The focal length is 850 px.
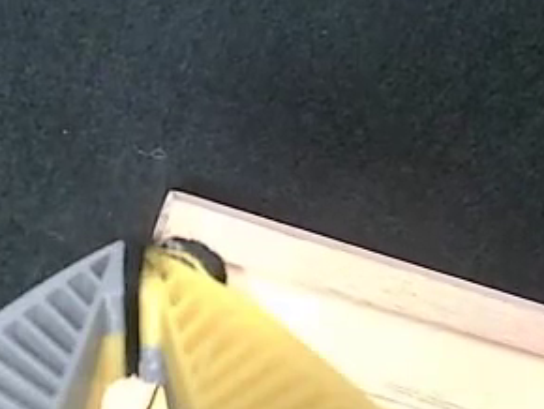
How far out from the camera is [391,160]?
182mm

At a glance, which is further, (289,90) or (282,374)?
(289,90)

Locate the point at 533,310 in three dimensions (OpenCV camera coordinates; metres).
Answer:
(0.056, 0.023, 0.196)

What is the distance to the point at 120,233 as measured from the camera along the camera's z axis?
0.171 metres

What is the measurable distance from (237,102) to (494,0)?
57mm

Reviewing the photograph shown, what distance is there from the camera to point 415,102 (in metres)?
0.180

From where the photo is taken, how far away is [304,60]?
172 millimetres

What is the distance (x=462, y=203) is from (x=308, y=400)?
9.7 cm

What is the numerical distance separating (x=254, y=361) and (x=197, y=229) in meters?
0.065

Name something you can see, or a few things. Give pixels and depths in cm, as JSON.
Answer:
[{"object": "tray", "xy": [406, 295], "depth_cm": 18.7}]

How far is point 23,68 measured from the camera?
6.23 inches

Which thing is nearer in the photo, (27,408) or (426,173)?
(27,408)

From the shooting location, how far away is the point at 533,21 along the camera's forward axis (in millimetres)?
182

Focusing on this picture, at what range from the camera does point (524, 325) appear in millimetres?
195

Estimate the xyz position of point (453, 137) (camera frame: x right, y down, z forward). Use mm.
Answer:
(38, -14, 184)

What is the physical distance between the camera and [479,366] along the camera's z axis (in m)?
0.196

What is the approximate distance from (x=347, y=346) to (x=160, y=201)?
51 mm

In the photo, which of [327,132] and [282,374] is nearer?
[282,374]
